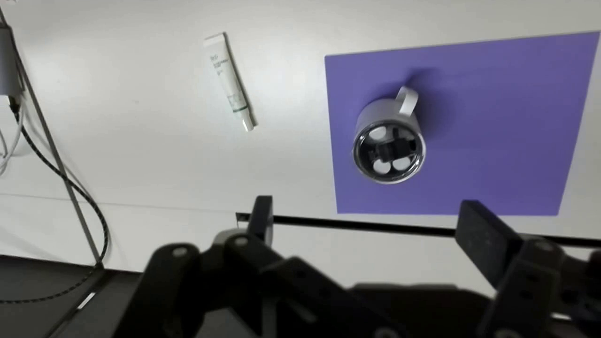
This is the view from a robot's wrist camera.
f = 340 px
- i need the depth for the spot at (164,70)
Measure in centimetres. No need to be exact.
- 53 cm
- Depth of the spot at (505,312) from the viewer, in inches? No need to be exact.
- 3 in
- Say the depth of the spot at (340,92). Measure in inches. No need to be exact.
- 19 in
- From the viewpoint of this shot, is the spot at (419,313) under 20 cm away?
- yes
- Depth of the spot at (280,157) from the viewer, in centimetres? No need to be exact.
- 56 cm
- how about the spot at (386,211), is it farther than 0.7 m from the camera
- no
